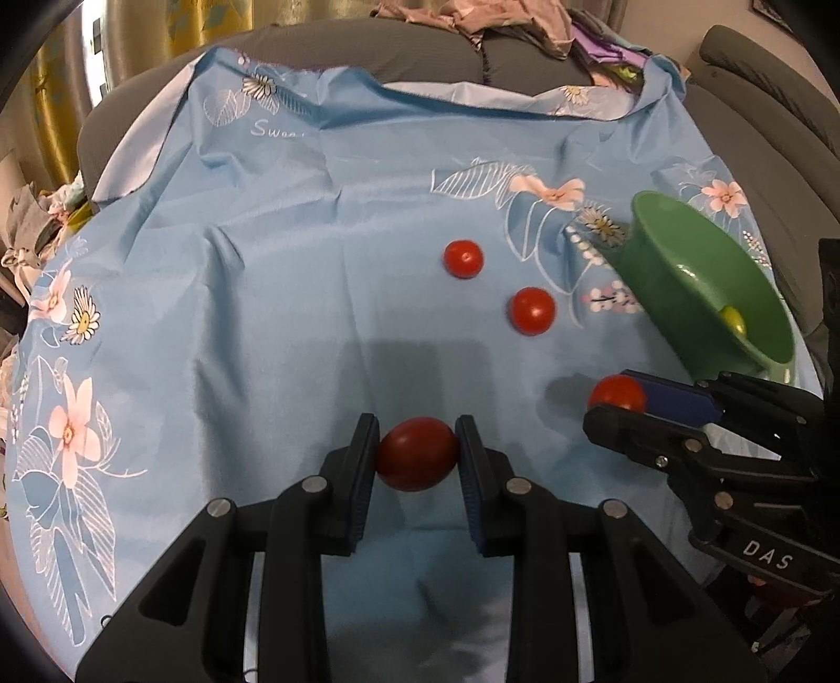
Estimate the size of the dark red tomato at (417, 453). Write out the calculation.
Real span ≈ 2.9 cm
Edge pixels: (381, 478), (452, 431)
Span in pixels = sqrt((452 - 381)^2 + (478 - 431)^2) = 85 px
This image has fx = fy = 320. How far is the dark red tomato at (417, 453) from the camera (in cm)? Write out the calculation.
Depth = focal length * real span / span in pixels = 320 * 2.9 / 85 = 10.9 cm
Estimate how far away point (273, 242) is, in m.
0.23
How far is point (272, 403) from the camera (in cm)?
16.5
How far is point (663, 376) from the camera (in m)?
0.16
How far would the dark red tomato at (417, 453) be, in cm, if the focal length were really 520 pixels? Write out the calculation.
Depth = focal length * real span / span in pixels = 520 * 2.9 / 85 = 17.7 cm
